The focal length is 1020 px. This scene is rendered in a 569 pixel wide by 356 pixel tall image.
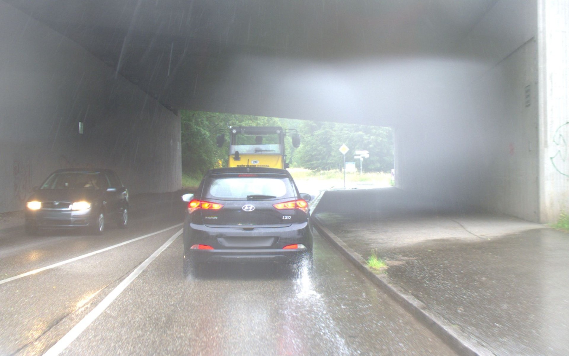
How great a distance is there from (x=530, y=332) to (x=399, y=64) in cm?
3994

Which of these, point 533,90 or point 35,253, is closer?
point 35,253

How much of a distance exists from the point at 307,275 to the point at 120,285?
7.59 feet

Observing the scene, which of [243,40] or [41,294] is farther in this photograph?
[243,40]

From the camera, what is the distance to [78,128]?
37.2 meters

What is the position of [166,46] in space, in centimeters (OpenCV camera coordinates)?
(-489, -534, 4255)

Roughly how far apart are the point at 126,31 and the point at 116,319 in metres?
32.0

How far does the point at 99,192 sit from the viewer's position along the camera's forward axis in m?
22.0

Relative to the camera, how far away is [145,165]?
4947 centimetres

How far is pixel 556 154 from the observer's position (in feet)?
69.8

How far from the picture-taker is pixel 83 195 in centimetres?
2171

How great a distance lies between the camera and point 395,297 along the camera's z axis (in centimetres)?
1124

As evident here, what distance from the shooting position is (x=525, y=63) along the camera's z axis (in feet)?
78.9

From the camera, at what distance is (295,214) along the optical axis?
12586 mm

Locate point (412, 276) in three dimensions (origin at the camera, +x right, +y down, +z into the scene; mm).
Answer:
(1604, 1257, 12530)

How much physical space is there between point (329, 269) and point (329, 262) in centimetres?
20

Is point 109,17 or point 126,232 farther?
point 109,17

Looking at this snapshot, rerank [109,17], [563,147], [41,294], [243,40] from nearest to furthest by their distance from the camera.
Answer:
[41,294], [563,147], [109,17], [243,40]

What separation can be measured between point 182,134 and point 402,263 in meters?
47.9

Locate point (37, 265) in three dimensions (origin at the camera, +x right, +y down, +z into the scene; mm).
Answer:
(-3659, 1341, 15159)

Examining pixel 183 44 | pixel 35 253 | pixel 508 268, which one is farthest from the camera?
pixel 183 44

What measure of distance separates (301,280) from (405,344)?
422cm

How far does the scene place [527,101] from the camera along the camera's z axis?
2372cm
